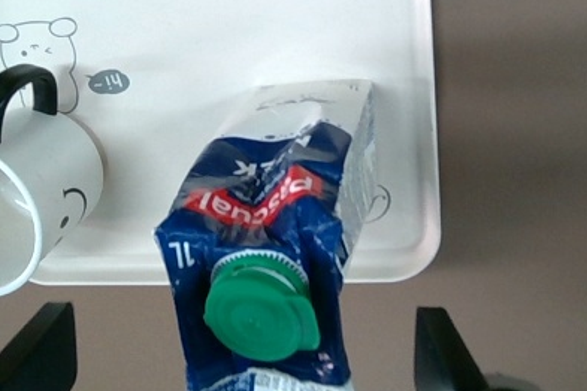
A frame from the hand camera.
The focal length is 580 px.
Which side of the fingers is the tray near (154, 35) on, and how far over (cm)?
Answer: 7.0 centimeters left.
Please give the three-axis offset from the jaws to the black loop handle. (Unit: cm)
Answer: 14.1 centimeters left; 5.9 centimeters up; 16.3 centimeters forward.
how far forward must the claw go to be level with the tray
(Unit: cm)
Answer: About 20.5 centimeters.
